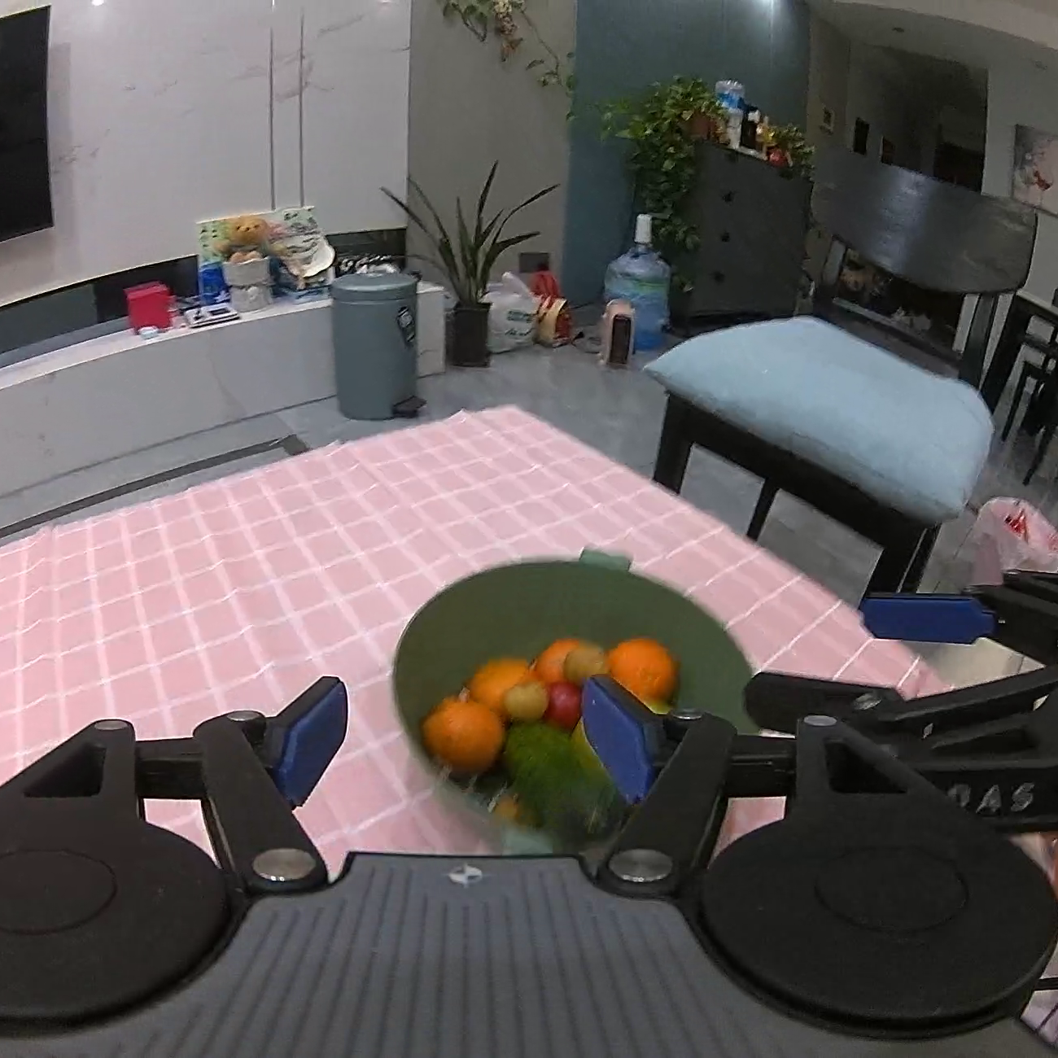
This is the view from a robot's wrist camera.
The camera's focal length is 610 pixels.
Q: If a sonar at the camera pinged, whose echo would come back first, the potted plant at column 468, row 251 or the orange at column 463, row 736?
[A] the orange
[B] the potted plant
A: [A] the orange
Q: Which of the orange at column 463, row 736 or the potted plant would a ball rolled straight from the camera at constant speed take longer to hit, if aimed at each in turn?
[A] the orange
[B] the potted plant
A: [B] the potted plant
